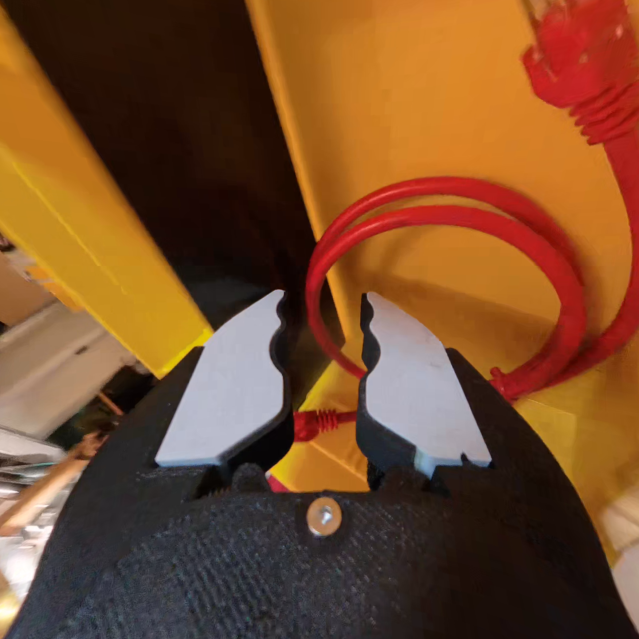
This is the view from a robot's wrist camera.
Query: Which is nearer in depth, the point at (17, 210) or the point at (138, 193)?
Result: Should be the point at (138, 193).
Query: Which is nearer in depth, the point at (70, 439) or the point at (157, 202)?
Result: Should be the point at (157, 202).
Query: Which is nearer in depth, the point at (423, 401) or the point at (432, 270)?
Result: Should be the point at (423, 401).
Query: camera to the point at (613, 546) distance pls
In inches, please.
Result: About 3.9 inches.
